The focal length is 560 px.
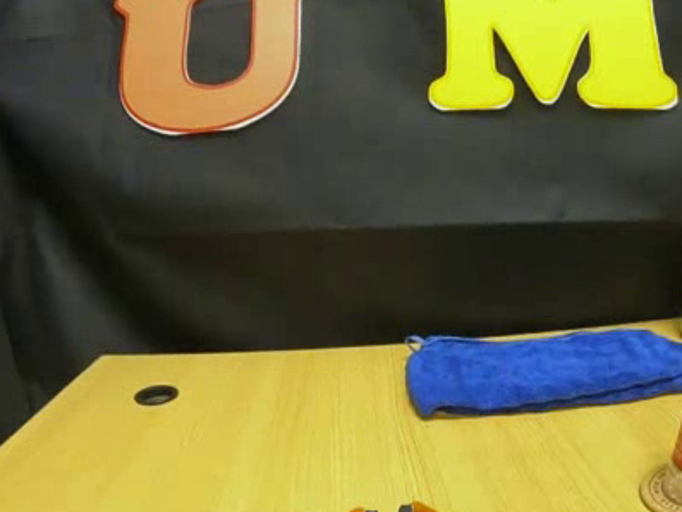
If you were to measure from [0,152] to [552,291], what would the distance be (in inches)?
33.49

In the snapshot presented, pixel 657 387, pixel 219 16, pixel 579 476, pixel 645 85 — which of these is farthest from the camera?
pixel 219 16

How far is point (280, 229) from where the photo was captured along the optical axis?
71.4 centimetres

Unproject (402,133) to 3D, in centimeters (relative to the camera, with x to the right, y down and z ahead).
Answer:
(7.8, -18.0, 68.8)

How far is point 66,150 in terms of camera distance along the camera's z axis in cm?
71.8

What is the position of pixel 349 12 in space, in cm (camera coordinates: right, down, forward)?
(0.6, -37.8, 68.6)

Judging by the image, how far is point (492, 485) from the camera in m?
0.39

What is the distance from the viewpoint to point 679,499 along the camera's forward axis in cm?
31.6

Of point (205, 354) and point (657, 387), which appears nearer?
point (657, 387)

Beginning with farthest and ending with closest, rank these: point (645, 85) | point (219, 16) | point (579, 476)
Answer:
point (219, 16) → point (645, 85) → point (579, 476)

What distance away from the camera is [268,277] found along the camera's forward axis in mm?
732

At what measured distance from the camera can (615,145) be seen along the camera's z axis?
2.119 ft

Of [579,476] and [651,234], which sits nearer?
[579,476]

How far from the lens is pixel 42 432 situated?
1.610 ft

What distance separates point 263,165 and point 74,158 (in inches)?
11.21

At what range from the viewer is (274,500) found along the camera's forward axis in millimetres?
387

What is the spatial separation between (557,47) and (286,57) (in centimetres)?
36.1

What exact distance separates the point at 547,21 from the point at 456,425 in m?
0.58

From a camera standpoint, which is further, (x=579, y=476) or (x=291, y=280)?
(x=291, y=280)

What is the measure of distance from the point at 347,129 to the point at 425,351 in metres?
0.33

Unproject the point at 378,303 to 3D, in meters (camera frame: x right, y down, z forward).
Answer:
(0.050, 0.071, 0.726)

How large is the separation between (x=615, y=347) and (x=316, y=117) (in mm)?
497

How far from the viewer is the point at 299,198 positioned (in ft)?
2.32
